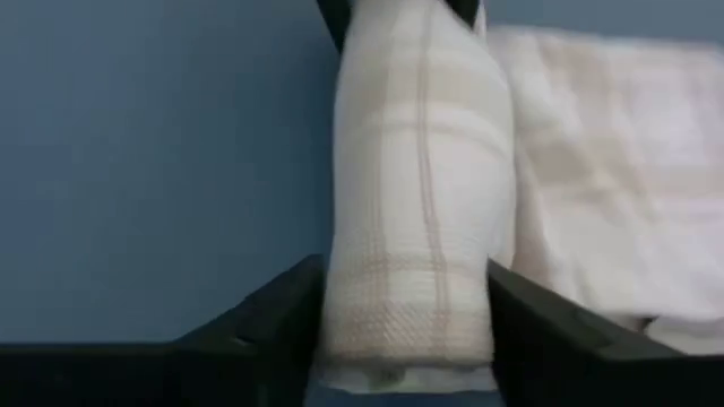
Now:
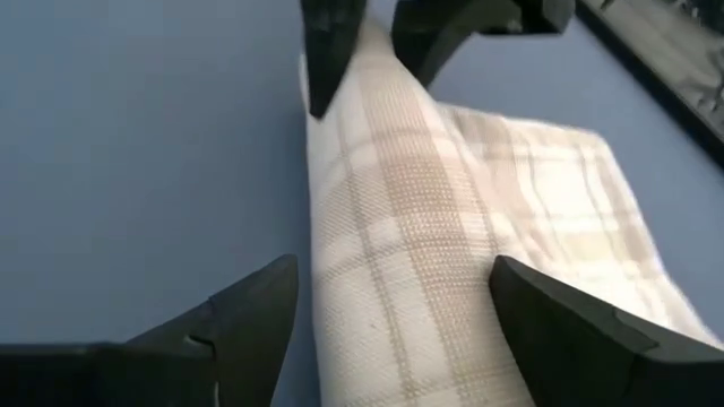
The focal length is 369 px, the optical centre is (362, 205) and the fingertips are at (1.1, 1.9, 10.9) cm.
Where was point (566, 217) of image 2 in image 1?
[664, 148]
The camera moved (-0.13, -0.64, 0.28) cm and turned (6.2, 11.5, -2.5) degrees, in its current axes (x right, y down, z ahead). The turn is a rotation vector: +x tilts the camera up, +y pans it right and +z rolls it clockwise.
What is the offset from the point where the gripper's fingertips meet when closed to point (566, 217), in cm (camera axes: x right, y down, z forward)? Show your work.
In image 1: (664, 148)
Lens distortion: small, but the shift is too small to rely on once the turn is undone
Depth ≈ 20.8 cm
Right of the camera = (x - centre x) * depth / focal length = (566 - 362) * 20.8 / 369 = 11.5 cm
Down from the camera = (y - centre y) * depth / focal length = (217 - 205) * 20.8 / 369 = 0.7 cm
Offset = (right, down, depth) - fingertips = (11.5, 0.7, 20.8) - (1.1, 1.9, 10.9) = (10.4, -1.2, 9.9) cm
Would closing now pinch that exact spot? no
